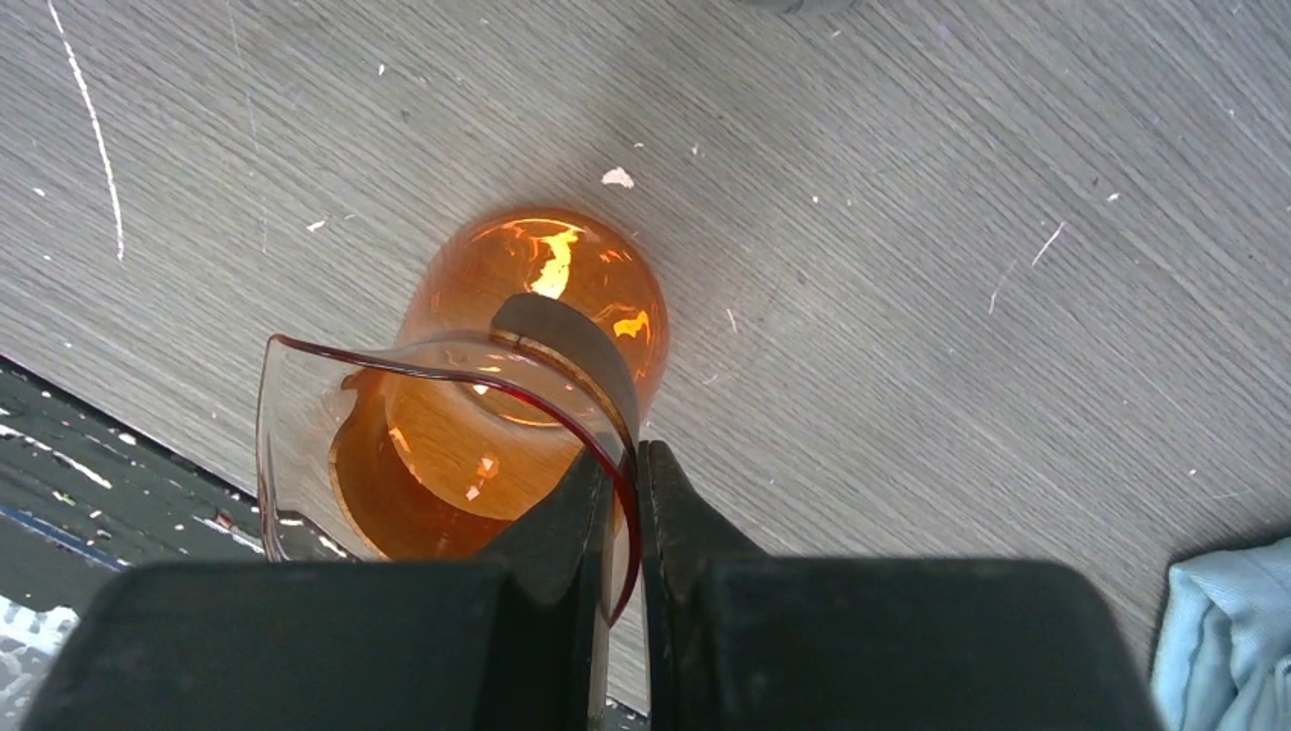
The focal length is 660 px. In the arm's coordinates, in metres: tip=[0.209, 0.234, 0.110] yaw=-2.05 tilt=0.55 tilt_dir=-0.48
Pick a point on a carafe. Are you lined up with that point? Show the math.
Carafe: at (459, 442)
Going straight down, the gripper lands at: (627, 349)
Gap right in the picture ≈ -0.040 m
Gap up in the picture ≈ -0.003 m
Picture right, in the arm's axes = (cos(yaw), sin(yaw)) = (cos(-2.05), sin(-2.05)) = (-0.461, -0.887)
Picture up, in the arm's axes = (-sin(yaw), cos(yaw)) = (0.887, -0.461)
Move = gap right · picture right + gap up · picture up = -0.040 · (-0.461, -0.887) + (-0.003) · (0.887, -0.461) = (0.016, 0.037) m
Goal = tip + move = (0.209, 0.234) + (0.016, 0.037) = (0.225, 0.271) m
Length of the move = √(0.016² + 0.037²) = 0.040 m
Lined up (within 0.02 m)? 0.040 ≥ 0.02, so no
